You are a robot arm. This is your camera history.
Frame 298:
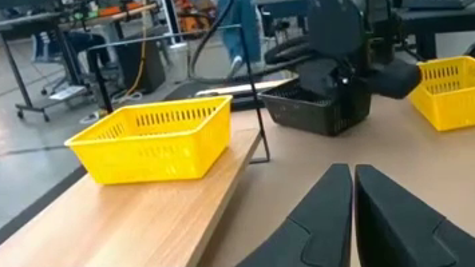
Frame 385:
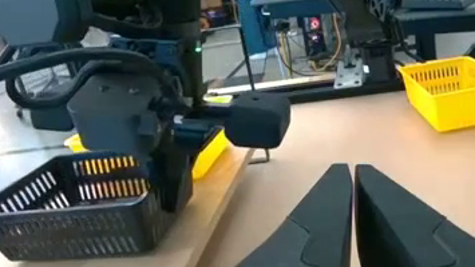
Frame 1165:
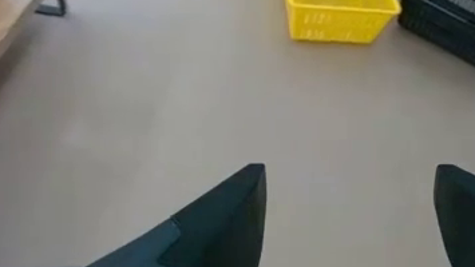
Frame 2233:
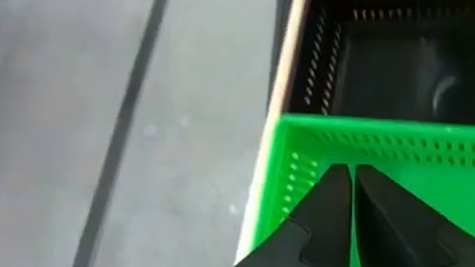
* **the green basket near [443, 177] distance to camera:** 27.4 cm.
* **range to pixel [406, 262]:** 6.2 cm.
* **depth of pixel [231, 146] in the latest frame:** 139.6 cm.
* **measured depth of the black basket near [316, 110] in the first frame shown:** 69.0 cm.
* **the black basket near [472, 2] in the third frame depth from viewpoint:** 50.9 cm.
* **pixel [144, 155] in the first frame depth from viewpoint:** 54.7 cm.
